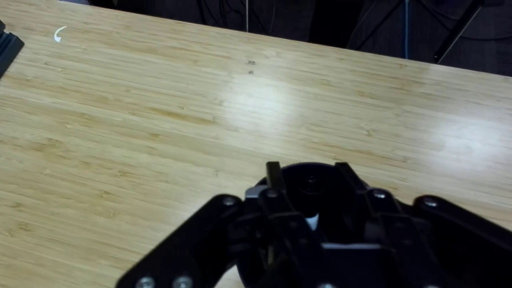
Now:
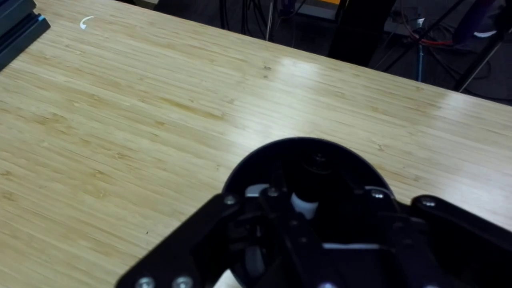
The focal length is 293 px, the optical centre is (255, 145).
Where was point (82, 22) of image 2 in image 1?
[56, 34]
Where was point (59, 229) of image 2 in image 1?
[79, 251]
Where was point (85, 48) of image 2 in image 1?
[64, 64]
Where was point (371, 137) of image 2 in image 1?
[359, 123]
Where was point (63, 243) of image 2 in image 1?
[85, 264]
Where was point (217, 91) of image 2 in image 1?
[205, 94]
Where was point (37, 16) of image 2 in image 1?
[9, 35]
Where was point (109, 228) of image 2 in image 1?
[124, 244]
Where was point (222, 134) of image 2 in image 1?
[216, 139]
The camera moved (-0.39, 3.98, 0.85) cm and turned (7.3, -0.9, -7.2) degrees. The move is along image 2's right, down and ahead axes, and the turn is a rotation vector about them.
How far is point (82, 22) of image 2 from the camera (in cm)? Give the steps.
In image 1: (56, 34)
Lens distortion: small
With the camera's turn undone = (56, 34) rotated by (-7.3, 0.9, 7.2) degrees = (83, 54)
Shift in y = 54 - 22 = 32 px
Pixels from centre = 54 - 145 = -91 px
Depth = (focal length * move down - pixels from centre * move ahead) / shift = (293 * 3.98 - (-91) * 0.85) / 32 = (1166.14 - (-77.35)) / 32 = 1243.49 / 32 = 38.9 cm
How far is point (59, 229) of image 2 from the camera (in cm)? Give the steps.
In image 1: (79, 251)
Lens distortion: small
With the camera's turn undone = (79, 251) rotated by (-7.3, 0.9, 7.2) degrees = (62, 270)
Shift in y = 270 - 229 = 41 px
Pixels from centre = 270 - 145 = 125 px
Depth = (focal length * move down - pixels from centre * move ahead) / shift = (293 * 3.98 - 125 * 0.85) / 41 = (1166.14 - 106.25) / 41 = 1059.89 / 41 = 25.9 cm
